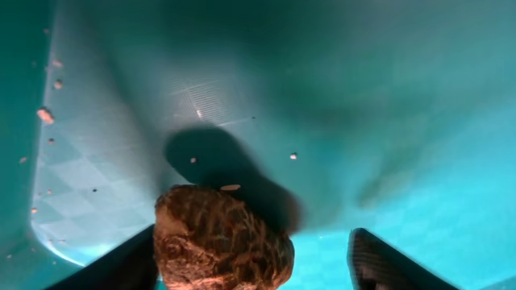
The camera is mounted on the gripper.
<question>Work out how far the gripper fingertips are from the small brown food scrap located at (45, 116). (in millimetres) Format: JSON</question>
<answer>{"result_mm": 74}</answer>
